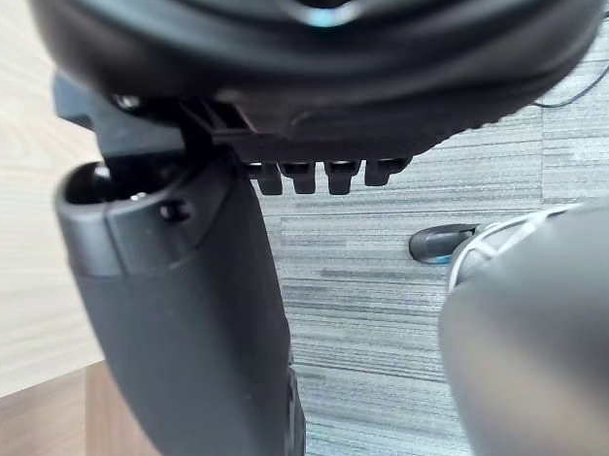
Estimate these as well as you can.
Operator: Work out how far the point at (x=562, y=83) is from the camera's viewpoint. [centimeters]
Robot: 51.3 centimeters
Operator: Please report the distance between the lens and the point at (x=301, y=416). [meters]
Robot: 0.103 meters
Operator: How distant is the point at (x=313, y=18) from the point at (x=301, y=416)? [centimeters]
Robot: 11.4 centimeters
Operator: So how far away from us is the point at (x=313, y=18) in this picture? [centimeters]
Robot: 4.1 centimeters
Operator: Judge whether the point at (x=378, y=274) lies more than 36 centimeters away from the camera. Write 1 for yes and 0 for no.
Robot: 1
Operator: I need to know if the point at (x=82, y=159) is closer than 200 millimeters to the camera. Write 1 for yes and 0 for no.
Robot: 0
